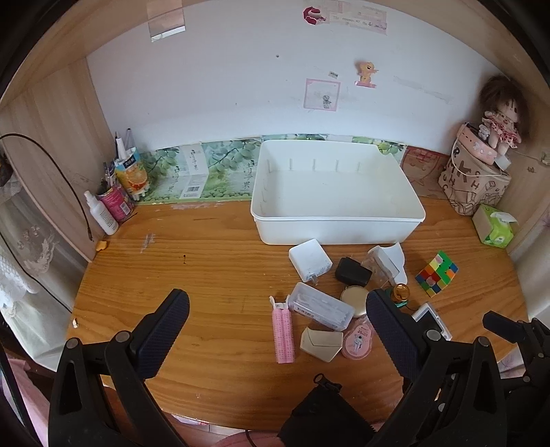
Q1. Determine whether the point at (364, 86) is positioned at a distance of less than 20 inches from the camera. Return a boolean.
A1. true

Q2. So how far away from us is the point at (343, 124) in this picture in inches? Number only.
A2. 16.7

Q3. Depth check: is the point at (219, 61) in front of the point at (385, 194) from the camera's point of view? Return a boolean.
A3. true

Q4. Which one's nearer, the point at (406, 250) or the point at (316, 203)?
A4. point at (406, 250)

Q5. How far does the camera sit from the point at (267, 76) in inches? Number only.
A5. 13.6

Q6. Measure the straight-line distance from the point at (364, 86) to the point at (267, 76). Give it in inches. Number only.
A6. 8.1

Q7. Could you work out the distance between the point at (343, 124) and the point at (406, 250) in inches? Number only.
A7. 12.1

